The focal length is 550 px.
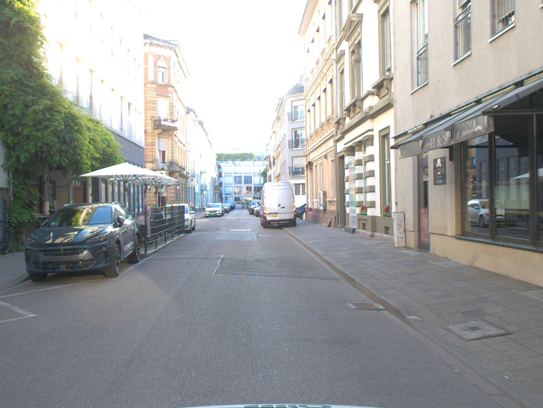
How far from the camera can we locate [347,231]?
78.0ft

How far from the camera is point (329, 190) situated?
1214 inches

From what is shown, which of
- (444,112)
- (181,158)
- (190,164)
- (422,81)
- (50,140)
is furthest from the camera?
(190,164)

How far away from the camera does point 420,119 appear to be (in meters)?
14.6

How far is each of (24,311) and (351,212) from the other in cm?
1717

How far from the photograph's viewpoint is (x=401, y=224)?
15940 millimetres

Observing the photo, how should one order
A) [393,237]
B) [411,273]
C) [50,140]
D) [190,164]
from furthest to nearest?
[190,164] > [393,237] > [50,140] > [411,273]

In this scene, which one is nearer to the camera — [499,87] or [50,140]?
[499,87]

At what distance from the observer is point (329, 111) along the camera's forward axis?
30725 millimetres

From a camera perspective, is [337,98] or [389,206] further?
[337,98]

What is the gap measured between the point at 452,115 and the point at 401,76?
450 cm

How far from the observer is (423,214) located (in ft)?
49.6

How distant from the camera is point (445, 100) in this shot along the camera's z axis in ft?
41.8

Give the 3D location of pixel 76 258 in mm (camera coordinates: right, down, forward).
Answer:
(-3879, 1034, 10844)

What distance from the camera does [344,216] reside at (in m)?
27.2

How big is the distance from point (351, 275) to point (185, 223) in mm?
14772

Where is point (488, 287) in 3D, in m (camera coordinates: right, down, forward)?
(3.56, 1.31, 9.08)

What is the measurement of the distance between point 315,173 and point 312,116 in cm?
376

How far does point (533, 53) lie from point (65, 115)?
517 inches

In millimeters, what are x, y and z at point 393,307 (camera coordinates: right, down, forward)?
(1877, 1512, 8491)

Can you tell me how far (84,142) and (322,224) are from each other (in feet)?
58.5

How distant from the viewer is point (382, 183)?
62.2ft

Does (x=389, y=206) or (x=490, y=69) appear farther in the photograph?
(x=389, y=206)
